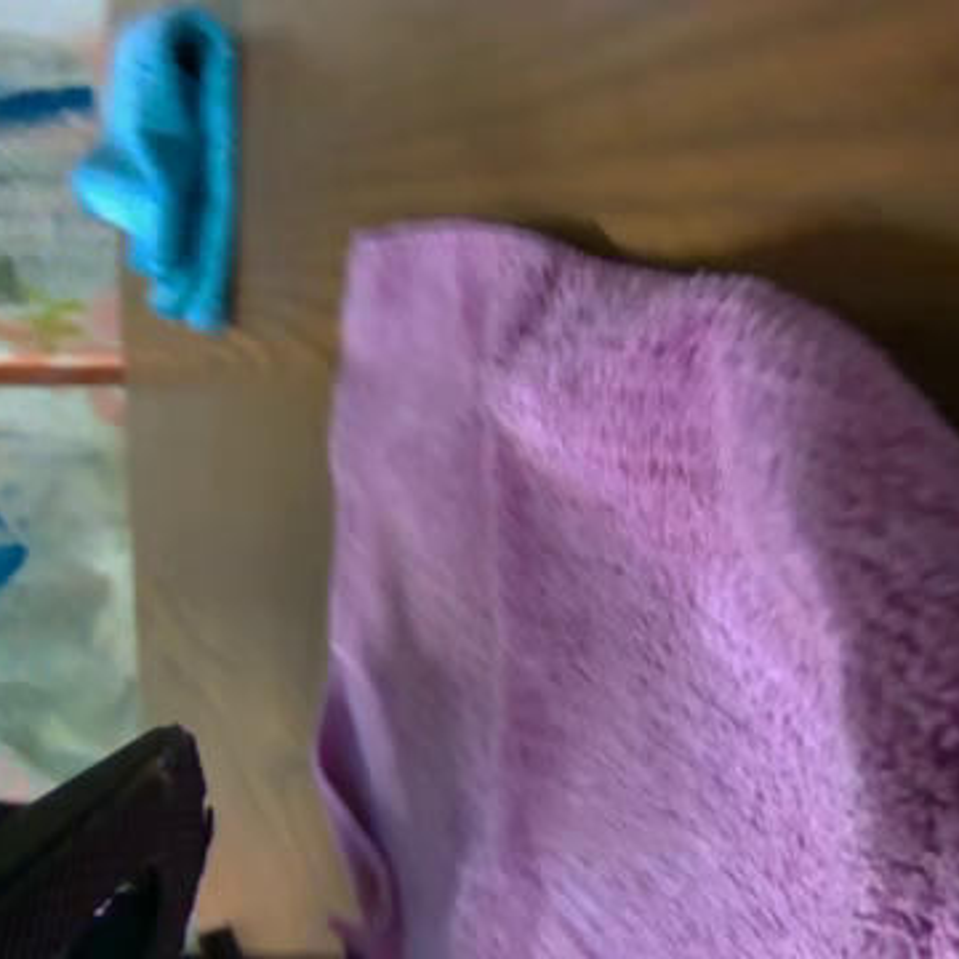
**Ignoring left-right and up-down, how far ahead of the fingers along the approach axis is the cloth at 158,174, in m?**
0.387 m

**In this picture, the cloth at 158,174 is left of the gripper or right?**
left

